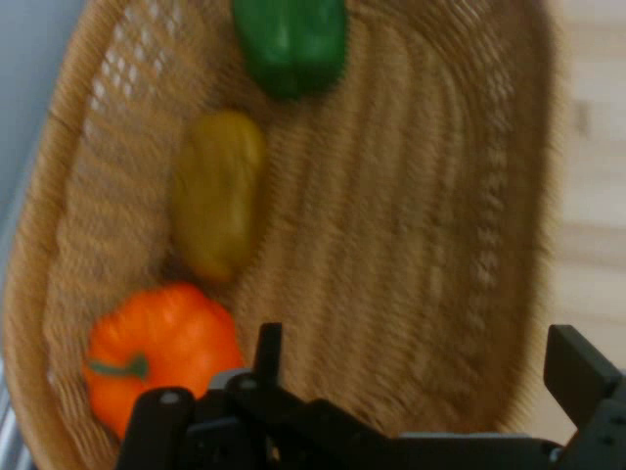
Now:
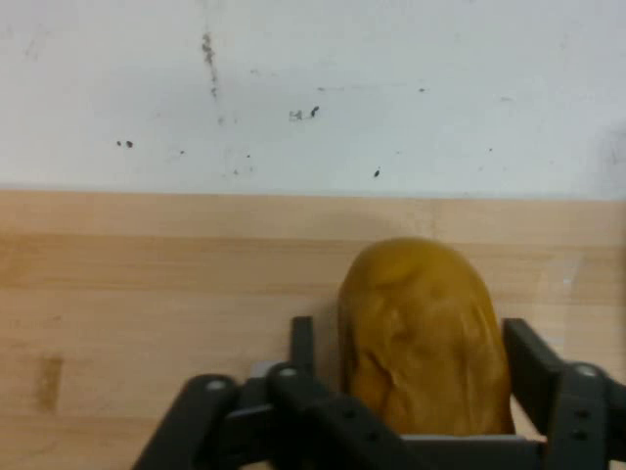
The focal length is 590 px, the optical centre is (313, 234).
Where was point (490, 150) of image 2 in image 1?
out of view
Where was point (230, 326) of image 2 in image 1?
out of view
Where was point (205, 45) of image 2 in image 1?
out of view
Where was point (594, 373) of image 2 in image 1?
out of view
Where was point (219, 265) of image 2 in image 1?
out of view
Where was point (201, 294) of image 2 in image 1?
out of view
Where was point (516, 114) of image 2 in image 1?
out of view
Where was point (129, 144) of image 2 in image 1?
out of view
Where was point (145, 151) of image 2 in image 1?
out of view
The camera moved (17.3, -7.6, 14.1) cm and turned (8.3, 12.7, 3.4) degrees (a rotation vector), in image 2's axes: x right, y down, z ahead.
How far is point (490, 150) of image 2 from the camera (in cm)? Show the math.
Same point in image 1: out of view, so can't triangulate
Depth ≈ 25.1 cm
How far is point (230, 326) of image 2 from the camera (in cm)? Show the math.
Same point in image 1: out of view, so can't triangulate
Depth ≈ 22.7 cm
